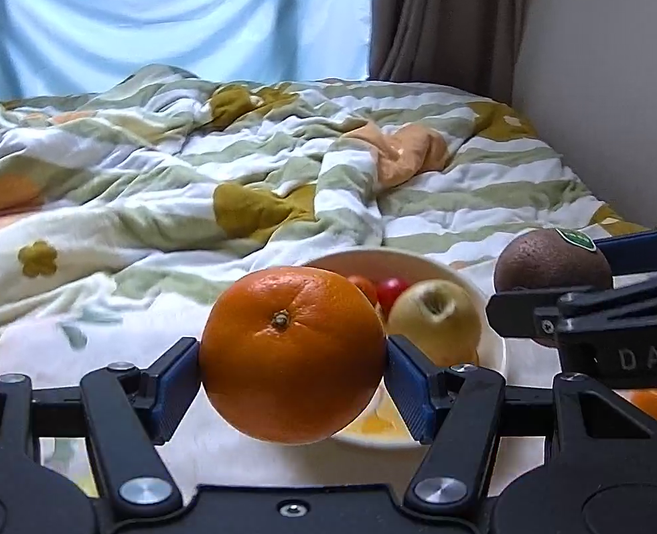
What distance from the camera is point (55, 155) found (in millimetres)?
801

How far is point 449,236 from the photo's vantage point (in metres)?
0.814

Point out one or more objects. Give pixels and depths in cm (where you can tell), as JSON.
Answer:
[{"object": "apple", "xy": [434, 319], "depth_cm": 34.6}, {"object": "bowl", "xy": [491, 342]}]

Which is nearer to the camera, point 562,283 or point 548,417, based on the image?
point 548,417

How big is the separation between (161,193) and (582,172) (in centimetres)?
100.4

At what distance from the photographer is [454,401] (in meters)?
0.099

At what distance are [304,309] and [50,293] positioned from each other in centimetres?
66.2

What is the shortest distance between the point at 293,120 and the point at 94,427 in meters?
1.062

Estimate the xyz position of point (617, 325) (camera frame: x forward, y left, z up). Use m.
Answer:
(0.132, -0.088, -0.019)

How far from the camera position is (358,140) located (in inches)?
37.42

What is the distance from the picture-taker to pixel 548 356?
15.66 inches

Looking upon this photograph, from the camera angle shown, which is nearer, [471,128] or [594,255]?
[594,255]

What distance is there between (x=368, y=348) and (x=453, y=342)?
0.230m

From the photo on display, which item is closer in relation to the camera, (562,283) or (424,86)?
(562,283)

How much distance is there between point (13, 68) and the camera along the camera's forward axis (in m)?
1.240

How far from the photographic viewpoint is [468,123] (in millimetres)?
1100

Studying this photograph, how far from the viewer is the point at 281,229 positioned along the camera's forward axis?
2.414 feet

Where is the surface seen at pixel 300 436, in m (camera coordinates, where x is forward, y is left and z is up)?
(0.134, 0.007, -0.047)
